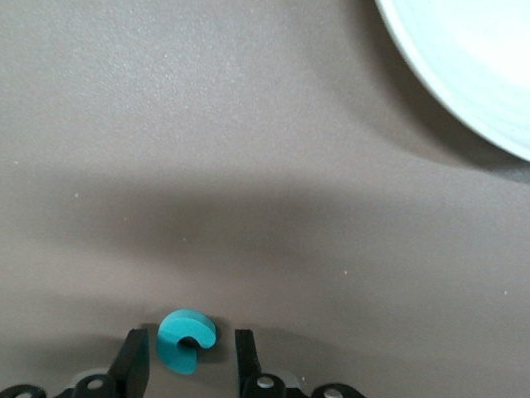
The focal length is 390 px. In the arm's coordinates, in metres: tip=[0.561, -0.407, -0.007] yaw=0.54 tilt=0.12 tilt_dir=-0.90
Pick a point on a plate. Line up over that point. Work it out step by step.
Plate: pixel (455, 16)
Spot straight below the gripper: (190, 350)
Offset right in the image: about 0.103 m
Offset up in the image: about 0.132 m
Image right, in the arm's axes = (cos(yaw), sin(yaw)) = (cos(0.54), sin(0.54)) = (0.858, 0.514)
Image up, in the arm's axes = (-sin(yaw), cos(yaw)) = (-0.514, 0.858)
Move = offset right * image right + offset up * image up = 0.103 * (0.858, 0.514) + 0.132 * (-0.514, 0.858) = (0.021, 0.166) m
Target = tip + move = (0.561, -0.407) + (0.021, 0.166) = (0.582, -0.241) m
Length of the move = sqrt(0.021^2 + 0.166^2) = 0.167 m
Lined up before moving (within 0.02 m)? 0.167 >= 0.02, so no
